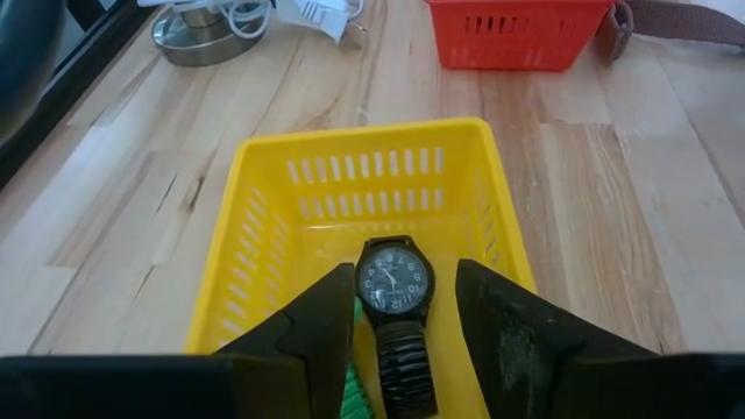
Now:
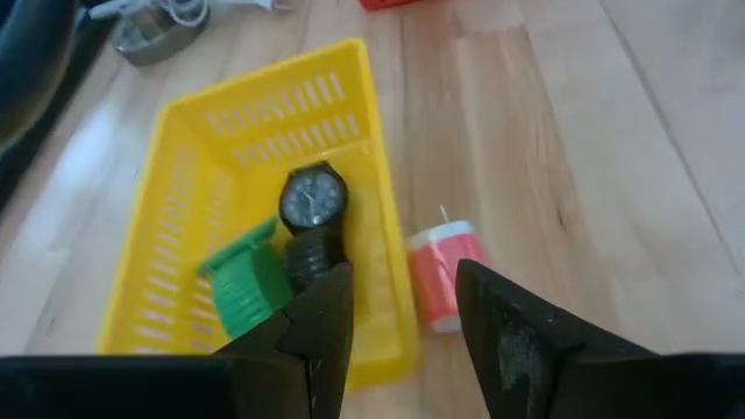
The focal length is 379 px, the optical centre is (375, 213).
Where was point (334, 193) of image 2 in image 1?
[419, 278]
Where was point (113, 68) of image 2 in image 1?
[147, 60]
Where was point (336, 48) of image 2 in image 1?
[454, 124]
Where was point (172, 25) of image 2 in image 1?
[227, 33]
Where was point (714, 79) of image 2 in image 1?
out of view
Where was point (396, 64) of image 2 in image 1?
hidden
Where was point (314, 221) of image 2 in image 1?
[394, 307]
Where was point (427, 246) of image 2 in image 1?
hidden
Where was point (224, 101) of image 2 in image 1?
[311, 151]
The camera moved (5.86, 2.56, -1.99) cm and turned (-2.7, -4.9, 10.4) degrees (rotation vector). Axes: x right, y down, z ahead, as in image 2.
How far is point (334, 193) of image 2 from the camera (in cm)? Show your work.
Same point in image 1: (419, 278)
Lens distortion: small
With the camera's turn undone = (419, 278) rotated by (2.7, 4.9, -10.4) degrees = (461, 249)
Disparity in x = 461 − 334 = 127 px
Pixels from centre = 461 − 375 = 86 px
Depth = (focal length × move right − pixels from centre × move ahead) ÷ disparity = (379 × 5.86 − 86 × (-1.99)) ÷ 127 = (2220.94 − (-171.14)) ÷ 127 = 2392.08 ÷ 127 = 18.8 cm
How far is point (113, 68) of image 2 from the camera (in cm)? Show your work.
Same point in image 1: (147, 60)
Lens distortion: small
With the camera's turn undone = (147, 60) rotated by (2.7, 4.9, -10.4) degrees = (161, 87)
Disparity in x = 161 − 113 = 48 px
Pixels from centre = 161 − 375 = -214 px
Depth = (focal length × move right − pixels from centre × move ahead) ÷ disparity = (379 × 5.86 − (-214) × (-1.99)) ÷ 48 = (2220.94 − 425.86) ÷ 48 = 1795.08 ÷ 48 = 37.4 cm
